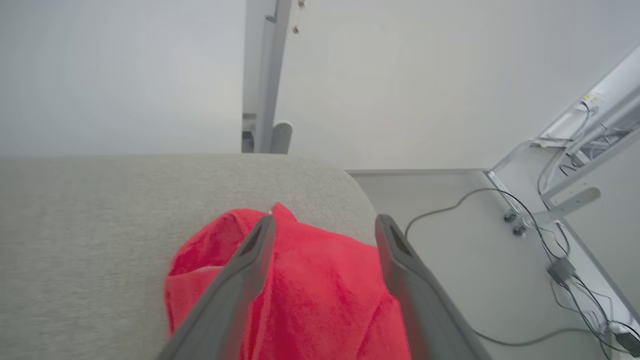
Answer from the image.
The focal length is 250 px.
Operator: At what distance from the camera does the garment at <320, 290> appear? (in centimetres) Tell me briefly.
Robot: Roughly 20.2cm.
Operator: how far between the grey post at <263, 75> and the surface at <248, 113>
(in centimetres) Answer in a sentence.
Robot: It's about 8.9cm.
Operator: Tell me the distance from the camera to the grey post at <263, 75>. (in centimetres) Tell me briefly.
Robot: Close to 47.9cm.
Operator: Report the depth value at the surface at <191, 215>. (in centimetres) Tell me briefly.
Robot: Maybe 26.4cm.
Operator: Depth estimate for the surface at <214, 206>, please. (in centimetres) Answer in a sentence.
Robot: The depth is 28.0cm.
